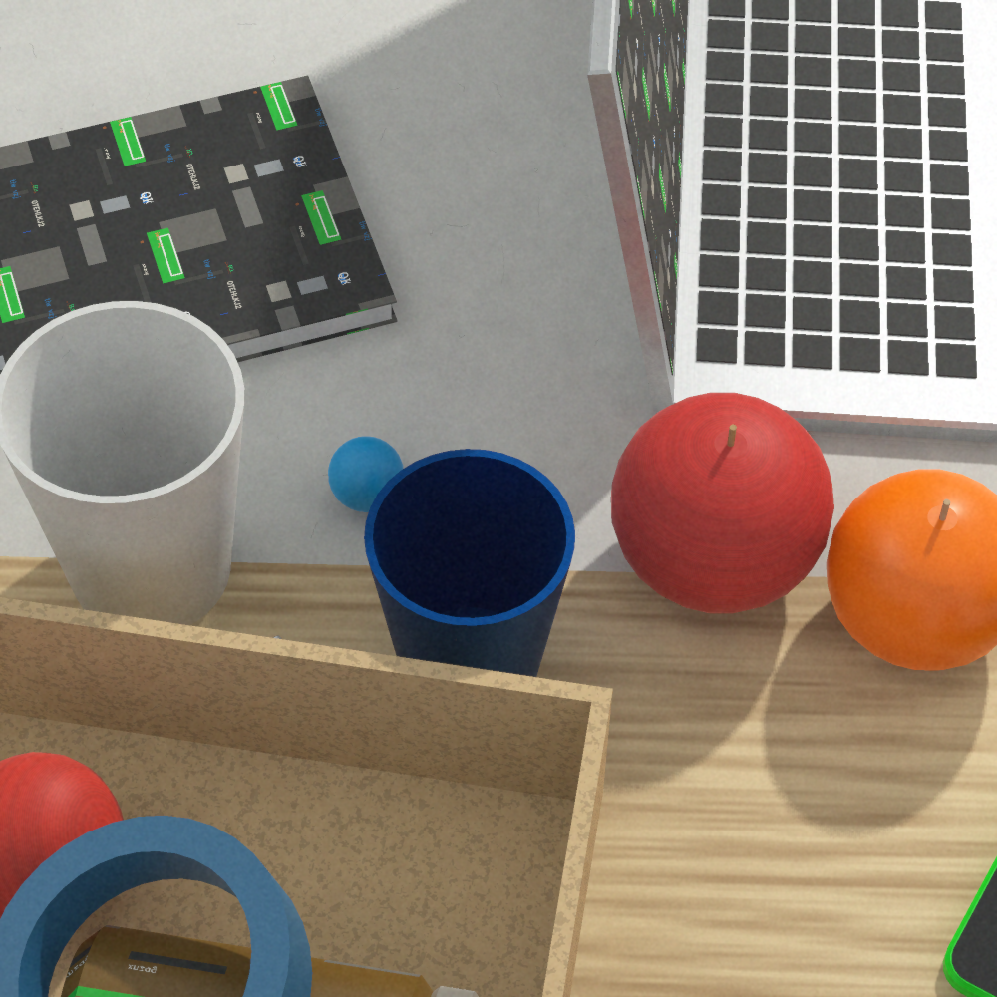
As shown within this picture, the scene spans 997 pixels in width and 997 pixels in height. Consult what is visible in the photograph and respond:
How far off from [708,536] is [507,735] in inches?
3.99

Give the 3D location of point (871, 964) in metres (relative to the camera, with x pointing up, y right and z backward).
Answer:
(-0.161, 0.129, -0.885)

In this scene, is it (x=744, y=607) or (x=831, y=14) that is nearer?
(x=744, y=607)

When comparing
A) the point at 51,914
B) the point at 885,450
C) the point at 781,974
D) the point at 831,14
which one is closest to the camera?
the point at 51,914

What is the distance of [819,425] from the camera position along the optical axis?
1.008m

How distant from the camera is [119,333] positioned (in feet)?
3.004

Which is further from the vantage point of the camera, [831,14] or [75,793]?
[831,14]

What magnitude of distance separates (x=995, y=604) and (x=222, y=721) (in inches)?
10.89

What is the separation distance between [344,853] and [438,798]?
40 mm

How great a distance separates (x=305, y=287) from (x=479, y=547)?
16.0 cm

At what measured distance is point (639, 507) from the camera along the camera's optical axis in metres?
0.921

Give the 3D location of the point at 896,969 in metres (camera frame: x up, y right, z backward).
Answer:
(-0.162, 0.137, -0.884)

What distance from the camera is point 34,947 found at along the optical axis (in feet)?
2.659

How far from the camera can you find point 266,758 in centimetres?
92.5

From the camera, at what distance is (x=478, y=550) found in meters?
0.935

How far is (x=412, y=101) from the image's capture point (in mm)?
1110

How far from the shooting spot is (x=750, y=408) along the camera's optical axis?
0.929m
